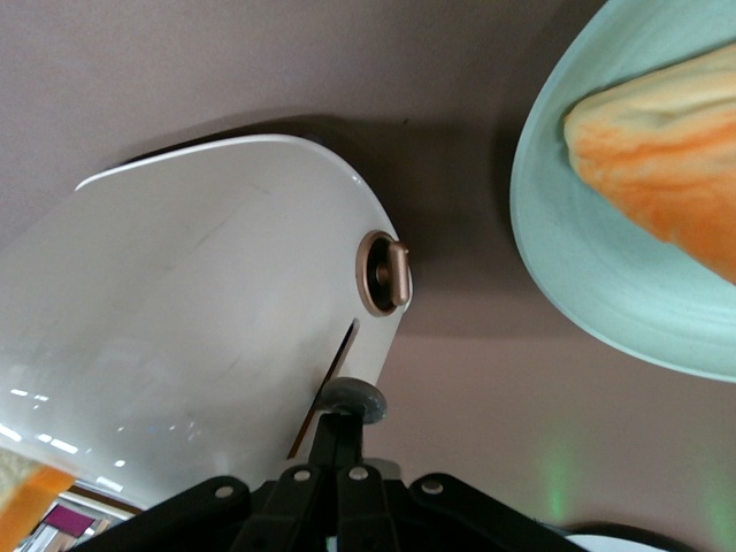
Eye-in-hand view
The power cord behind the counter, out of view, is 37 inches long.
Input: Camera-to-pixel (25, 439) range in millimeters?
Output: 126 millimetres
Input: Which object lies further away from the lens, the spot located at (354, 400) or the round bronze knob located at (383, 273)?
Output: the round bronze knob
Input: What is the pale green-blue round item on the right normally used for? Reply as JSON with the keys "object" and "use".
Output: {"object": "plate", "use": "holding or serving food"}
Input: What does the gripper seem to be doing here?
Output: Operating the white appliance's lever
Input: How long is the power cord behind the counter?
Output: 37 inches
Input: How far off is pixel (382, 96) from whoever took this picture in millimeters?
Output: 188 millimetres
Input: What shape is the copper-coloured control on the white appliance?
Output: It has a round rim with a raised bar-like grip across it.
